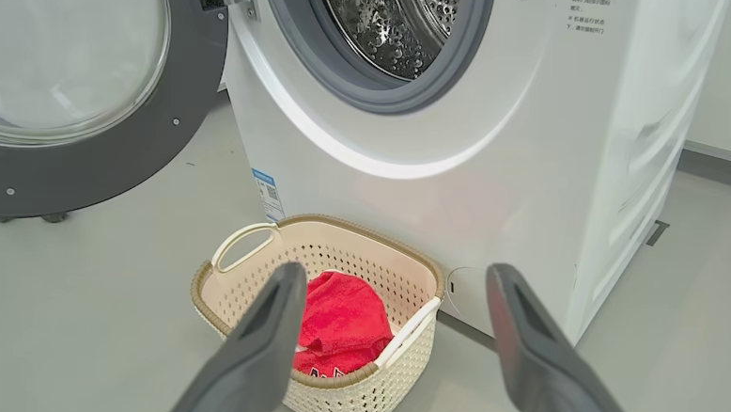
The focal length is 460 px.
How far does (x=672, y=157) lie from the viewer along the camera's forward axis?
0.69 m

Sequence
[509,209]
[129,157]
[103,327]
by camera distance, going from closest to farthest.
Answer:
[509,209]
[129,157]
[103,327]

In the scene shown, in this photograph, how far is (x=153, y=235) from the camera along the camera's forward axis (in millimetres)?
917

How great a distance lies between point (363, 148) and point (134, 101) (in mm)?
273

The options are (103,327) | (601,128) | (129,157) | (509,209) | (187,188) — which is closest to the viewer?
(601,128)

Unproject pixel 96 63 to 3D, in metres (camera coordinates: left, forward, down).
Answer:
(0.291, 0.523, -0.152)

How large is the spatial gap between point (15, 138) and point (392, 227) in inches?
16.79

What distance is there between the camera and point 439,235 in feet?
1.82

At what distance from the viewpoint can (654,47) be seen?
0.40 meters

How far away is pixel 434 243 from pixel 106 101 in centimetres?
41.1

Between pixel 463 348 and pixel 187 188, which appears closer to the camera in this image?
pixel 463 348

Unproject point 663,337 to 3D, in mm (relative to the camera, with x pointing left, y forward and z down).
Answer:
(-405, 589, 176)

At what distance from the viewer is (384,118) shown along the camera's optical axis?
55.9cm

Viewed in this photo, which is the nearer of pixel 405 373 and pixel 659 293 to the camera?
pixel 405 373

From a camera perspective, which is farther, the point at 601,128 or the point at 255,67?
the point at 255,67

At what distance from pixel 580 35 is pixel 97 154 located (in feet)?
1.69

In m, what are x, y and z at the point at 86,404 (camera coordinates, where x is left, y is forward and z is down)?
(0.371, 0.580, 0.261)

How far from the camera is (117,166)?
57.0cm

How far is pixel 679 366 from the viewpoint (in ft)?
1.79

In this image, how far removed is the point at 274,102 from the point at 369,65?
14.7 cm

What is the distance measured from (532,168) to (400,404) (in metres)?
0.32

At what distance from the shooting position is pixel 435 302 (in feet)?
1.60

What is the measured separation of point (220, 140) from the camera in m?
1.28
